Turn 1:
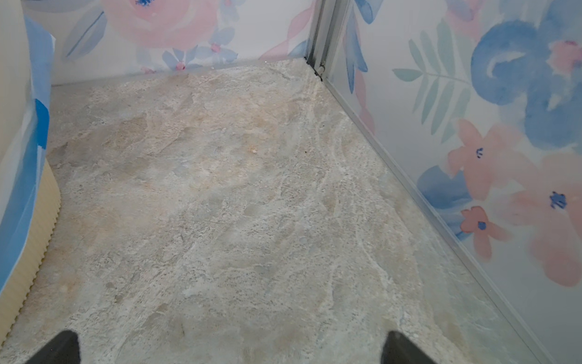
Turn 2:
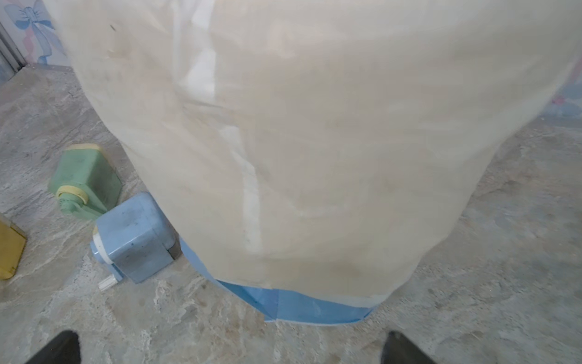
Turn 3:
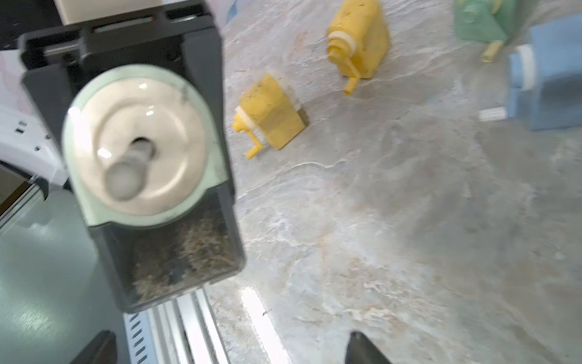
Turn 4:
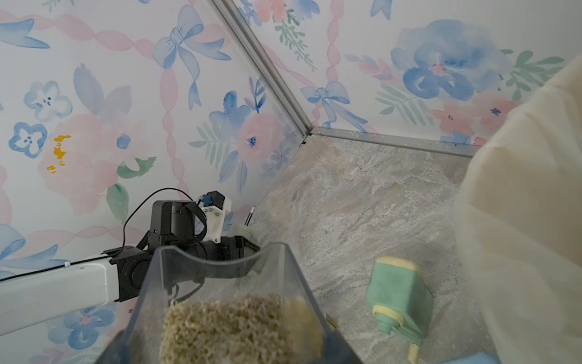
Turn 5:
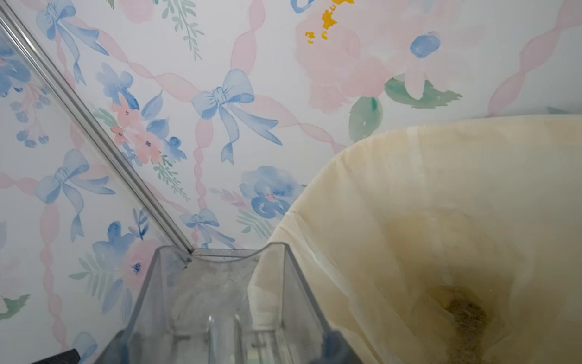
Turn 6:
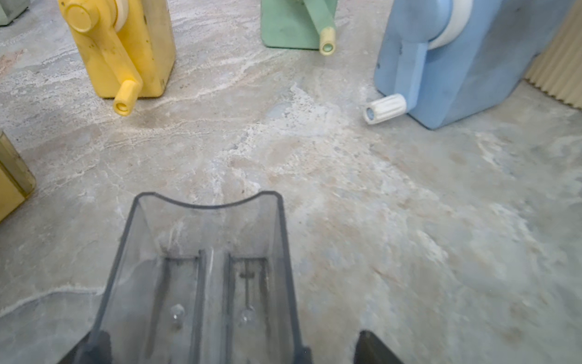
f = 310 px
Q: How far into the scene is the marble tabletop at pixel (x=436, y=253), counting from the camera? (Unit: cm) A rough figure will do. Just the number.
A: 15
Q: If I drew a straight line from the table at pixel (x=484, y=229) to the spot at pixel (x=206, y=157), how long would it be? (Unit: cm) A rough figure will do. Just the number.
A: 14
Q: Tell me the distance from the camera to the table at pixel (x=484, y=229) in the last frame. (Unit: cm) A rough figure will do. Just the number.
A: 16
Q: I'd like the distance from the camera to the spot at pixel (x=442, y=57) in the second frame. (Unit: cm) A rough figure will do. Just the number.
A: 8
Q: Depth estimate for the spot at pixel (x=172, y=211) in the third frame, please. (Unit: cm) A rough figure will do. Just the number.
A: 12
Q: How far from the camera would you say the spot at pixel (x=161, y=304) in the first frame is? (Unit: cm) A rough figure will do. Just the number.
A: 23
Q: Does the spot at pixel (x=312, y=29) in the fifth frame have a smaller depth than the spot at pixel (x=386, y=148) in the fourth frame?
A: yep
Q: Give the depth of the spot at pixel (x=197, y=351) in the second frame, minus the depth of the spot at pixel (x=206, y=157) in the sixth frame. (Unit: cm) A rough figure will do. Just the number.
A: 14
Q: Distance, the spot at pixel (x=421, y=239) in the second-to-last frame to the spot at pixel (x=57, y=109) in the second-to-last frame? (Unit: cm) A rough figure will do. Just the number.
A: 78
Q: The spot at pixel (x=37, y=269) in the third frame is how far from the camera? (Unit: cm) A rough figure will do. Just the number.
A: 54
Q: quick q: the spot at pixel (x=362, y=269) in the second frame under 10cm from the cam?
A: nope
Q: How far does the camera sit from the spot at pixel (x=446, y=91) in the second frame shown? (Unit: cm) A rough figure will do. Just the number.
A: 9
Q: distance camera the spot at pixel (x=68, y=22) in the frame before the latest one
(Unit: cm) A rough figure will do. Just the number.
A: 55
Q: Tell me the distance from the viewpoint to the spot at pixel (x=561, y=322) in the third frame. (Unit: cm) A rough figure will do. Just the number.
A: 27
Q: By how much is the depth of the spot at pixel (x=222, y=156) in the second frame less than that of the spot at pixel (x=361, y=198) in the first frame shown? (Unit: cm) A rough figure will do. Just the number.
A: 20
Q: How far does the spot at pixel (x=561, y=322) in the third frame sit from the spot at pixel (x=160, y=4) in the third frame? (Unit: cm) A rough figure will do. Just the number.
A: 34
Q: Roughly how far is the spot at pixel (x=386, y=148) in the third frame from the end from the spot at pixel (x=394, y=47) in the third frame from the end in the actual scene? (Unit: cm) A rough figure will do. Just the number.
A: 20
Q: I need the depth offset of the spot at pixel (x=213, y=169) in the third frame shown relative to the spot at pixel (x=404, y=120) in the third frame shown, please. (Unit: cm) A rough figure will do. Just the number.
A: -26
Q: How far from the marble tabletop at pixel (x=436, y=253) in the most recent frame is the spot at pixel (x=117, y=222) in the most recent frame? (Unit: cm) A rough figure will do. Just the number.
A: 14
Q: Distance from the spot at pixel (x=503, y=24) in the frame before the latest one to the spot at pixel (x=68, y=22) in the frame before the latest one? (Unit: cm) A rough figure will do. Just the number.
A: 71
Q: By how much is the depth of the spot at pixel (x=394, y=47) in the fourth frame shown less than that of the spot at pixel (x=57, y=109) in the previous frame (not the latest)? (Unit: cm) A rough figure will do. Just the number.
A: 11
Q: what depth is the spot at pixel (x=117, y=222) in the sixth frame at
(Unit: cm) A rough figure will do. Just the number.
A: 14
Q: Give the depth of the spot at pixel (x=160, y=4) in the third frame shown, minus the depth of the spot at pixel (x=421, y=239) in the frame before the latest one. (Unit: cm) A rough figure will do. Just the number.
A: -24
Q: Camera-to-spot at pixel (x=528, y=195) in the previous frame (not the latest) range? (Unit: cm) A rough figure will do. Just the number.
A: 30
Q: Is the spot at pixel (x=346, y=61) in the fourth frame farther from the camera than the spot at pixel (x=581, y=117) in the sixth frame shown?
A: yep
